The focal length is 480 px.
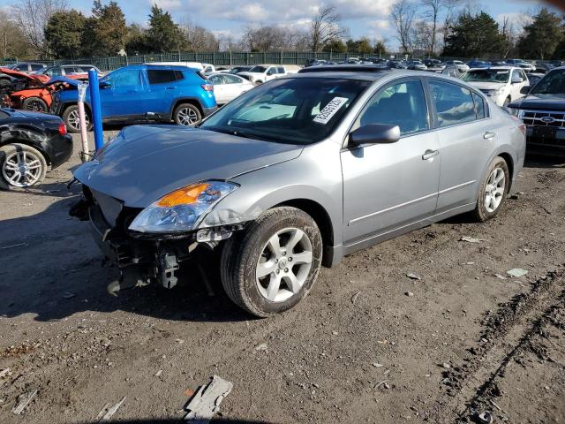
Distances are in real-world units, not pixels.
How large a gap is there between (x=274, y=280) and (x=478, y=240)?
2.70 meters

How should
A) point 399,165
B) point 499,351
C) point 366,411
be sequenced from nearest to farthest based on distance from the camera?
point 366,411, point 499,351, point 399,165

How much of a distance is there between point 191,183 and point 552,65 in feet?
175

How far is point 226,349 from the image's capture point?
3.08 meters

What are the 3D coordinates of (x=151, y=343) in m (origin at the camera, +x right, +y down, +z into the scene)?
(-0.86, 0.86, 3.14)

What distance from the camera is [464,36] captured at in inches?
2835

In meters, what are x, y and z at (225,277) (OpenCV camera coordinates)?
(-0.37, 0.43, 3.15)

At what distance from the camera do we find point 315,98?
410 cm

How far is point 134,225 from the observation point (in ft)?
9.67

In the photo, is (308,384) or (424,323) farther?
(424,323)

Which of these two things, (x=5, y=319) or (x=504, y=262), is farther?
(x=504, y=262)

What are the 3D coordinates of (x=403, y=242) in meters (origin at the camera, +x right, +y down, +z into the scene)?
(1.24, 0.31, 4.94)

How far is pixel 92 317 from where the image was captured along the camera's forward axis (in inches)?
136

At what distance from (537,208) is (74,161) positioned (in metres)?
7.90

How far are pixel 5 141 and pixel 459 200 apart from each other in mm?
6139

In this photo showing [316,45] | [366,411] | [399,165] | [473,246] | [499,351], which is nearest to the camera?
[366,411]

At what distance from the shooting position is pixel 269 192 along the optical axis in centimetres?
317

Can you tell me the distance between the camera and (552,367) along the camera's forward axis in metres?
2.90

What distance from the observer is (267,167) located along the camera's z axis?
129 inches

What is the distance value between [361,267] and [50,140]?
17.5 ft

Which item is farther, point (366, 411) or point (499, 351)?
point (499, 351)

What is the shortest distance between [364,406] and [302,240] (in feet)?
4.09

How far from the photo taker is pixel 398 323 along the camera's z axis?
11.2 feet
